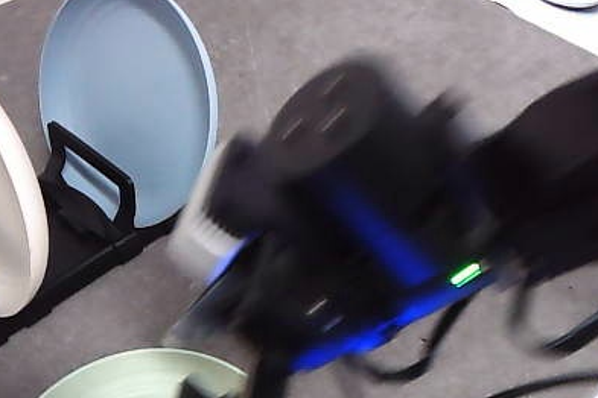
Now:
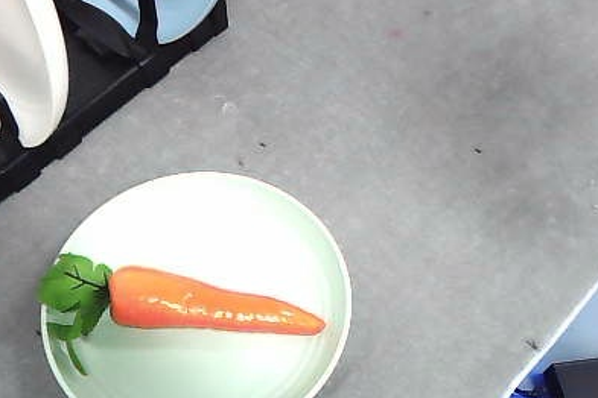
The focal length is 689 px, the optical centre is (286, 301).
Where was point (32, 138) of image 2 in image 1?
[5, 309]
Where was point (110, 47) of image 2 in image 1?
[88, 228]
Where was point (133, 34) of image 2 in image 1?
[111, 217]
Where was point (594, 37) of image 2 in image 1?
hidden
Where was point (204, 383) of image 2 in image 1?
out of view
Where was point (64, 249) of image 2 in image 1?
out of view
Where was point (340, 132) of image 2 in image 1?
hidden
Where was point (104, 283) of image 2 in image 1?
out of view
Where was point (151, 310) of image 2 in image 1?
out of view
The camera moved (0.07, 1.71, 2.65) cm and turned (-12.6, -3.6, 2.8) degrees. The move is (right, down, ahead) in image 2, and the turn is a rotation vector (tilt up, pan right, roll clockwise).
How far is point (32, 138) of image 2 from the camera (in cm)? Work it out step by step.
Same point in image 1: (5, 309)
Lens distortion: small
With the camera's turn undone = (5, 309) rotated by (12.6, 3.6, -2.8) degrees = (47, 170)
Parallax in y = 170 - 138 = 32 px
Pixels from centre = 170 - 301 = -131 px
Depth = (focal length * move down - pixels from centre * move ahead) / parallax = (689 * 1.71 - (-131) * 2.65) / 32 = (1178.19 - (-347.15)) / 32 = 1525.34 / 32 = 47.7 cm
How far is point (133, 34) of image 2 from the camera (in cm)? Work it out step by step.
Same point in image 1: (111, 217)
Lens distortion: small
With the camera's turn undone = (111, 217) rotated by (12.6, 3.6, -2.8) degrees = (141, 67)
Parallax in y = 67 - 34 = 33 px
Pixels from centre = 67 - 301 = -234 px
Depth = (focal length * move down - pixels from centre * move ahead) / parallax = (689 * 1.71 - (-234) * 2.65) / 33 = (1178.19 - (-620.1)) / 33 = 1798.29 / 33 = 54.5 cm
